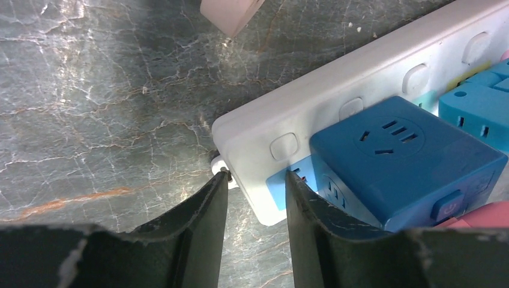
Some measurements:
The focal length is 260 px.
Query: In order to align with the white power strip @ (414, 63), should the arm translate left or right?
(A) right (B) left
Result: A
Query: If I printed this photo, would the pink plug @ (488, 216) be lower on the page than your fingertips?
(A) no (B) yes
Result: B
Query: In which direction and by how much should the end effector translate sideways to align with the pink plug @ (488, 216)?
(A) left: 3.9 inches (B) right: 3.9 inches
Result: B
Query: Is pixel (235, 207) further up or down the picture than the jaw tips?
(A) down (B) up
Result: A
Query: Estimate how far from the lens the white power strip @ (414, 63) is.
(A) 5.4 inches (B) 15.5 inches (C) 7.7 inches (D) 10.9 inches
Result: A
